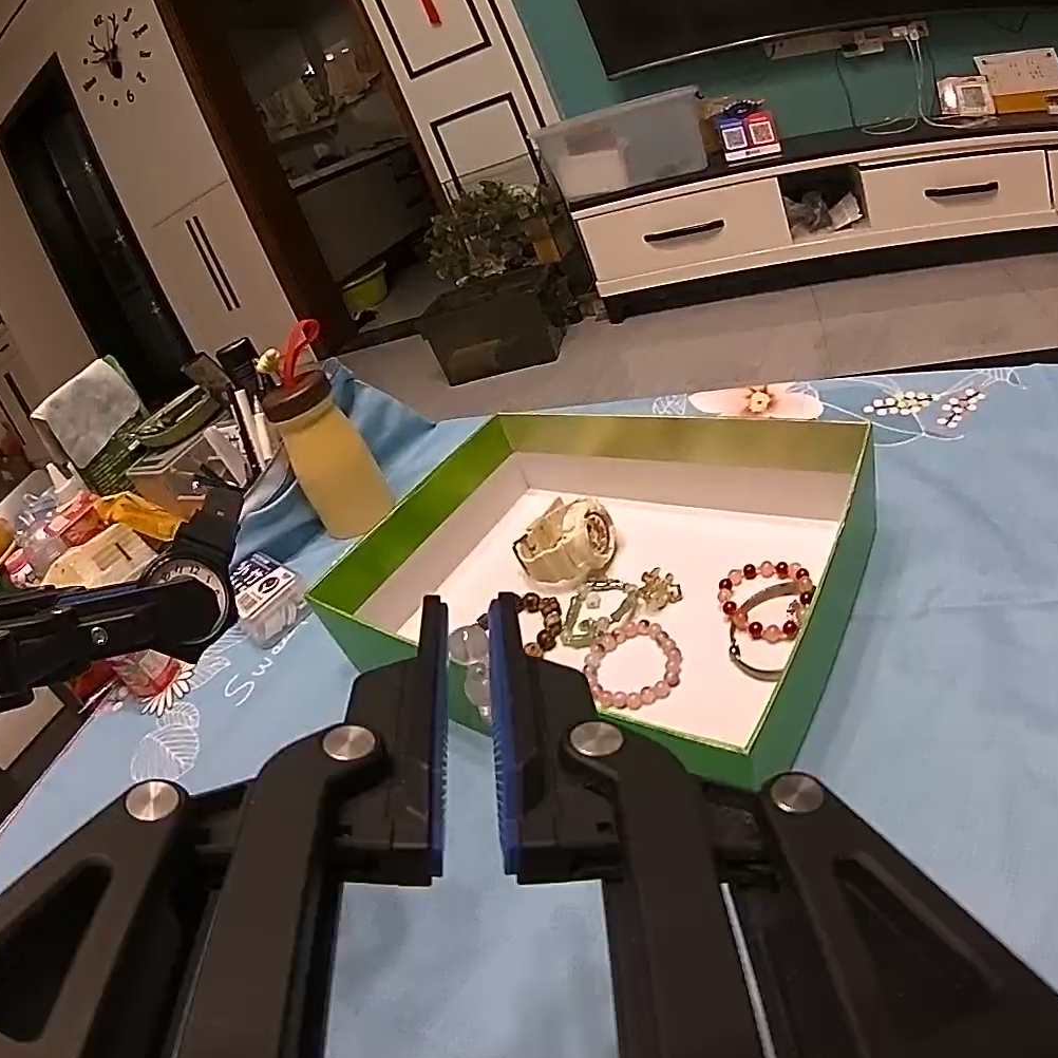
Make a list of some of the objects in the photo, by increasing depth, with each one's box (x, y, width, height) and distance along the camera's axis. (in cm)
- red bead bracelet: [717, 562, 99, 100], 33.1 cm
- cream wristwatch: [513, 497, 105, 87], 38.5 cm
- green box: [308, 414, 567, 374], 41.0 cm
- small white box: [230, 553, 77, 94], 46.8 cm
- yellow bottle: [263, 371, 131, 168], 54.4 cm
- clear plastic storage bin: [533, 86, 174, 115], 156.4 cm
- green potted plant: [418, 180, 146, 204], 185.7 cm

